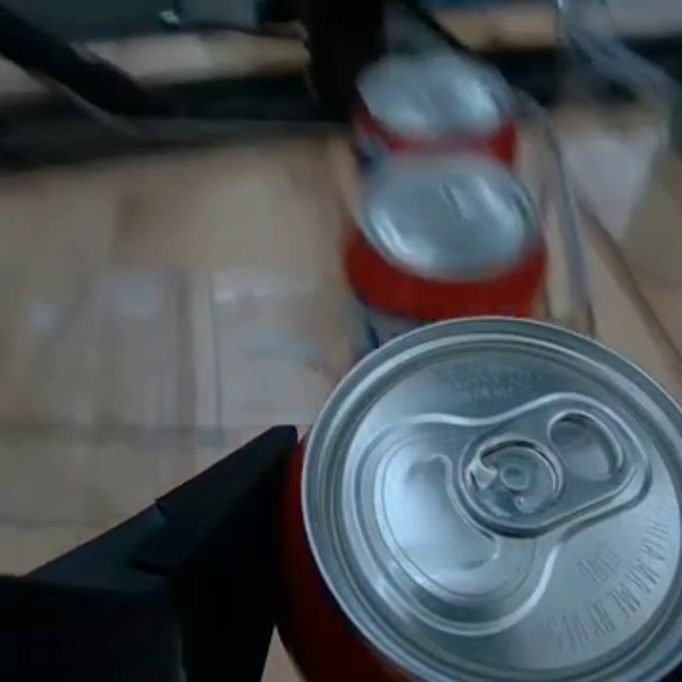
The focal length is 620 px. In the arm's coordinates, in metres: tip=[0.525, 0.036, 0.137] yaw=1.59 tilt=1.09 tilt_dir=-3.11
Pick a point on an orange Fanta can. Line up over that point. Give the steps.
Orange Fanta can: at (514, 502)
Going straight down, the gripper lands at: (476, 451)
Gap right in the picture ≈ 0.003 m
Gap up in the picture ≈ -0.020 m
Picture right, in the arm's axes = (cos(yaw), sin(yaw)) = (cos(1.59), sin(1.59)) = (-0.019, 1.000)
Picture up, in the arm's axes = (-sin(yaw), cos(yaw)) = (-1.000, -0.019)
Move = gap right × picture right + gap up × picture up = 0.003 × (-0.019, 1.000) + (-0.020) × (-1.000, -0.019) = (0.020, 0.003) m
New position = tip + move = (0.525, 0.036) + (0.020, 0.003) = (0.545, 0.039) m
Length of the move = √(0.020² + 0.003²) = 0.02022 m
Lined up before the move (within 0.02 m)? 0.02022 ≥ 0.02, so no
